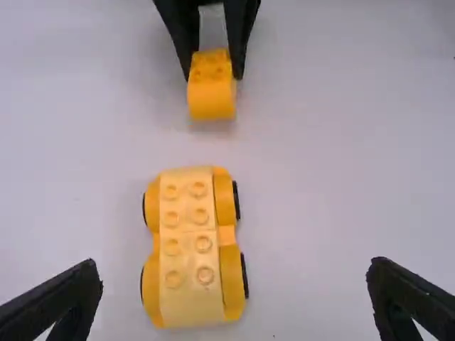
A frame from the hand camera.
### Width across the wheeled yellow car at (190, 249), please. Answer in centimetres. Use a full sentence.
The true width of the wheeled yellow car at (190, 249) is 4.9 centimetres.

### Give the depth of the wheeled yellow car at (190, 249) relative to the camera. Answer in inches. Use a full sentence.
From the viewpoint of this photo, the wheeled yellow car at (190, 249) is 5.9 inches away.

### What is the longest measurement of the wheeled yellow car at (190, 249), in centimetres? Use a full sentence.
The longest side of the wheeled yellow car at (190, 249) is approximately 9.0 centimetres.

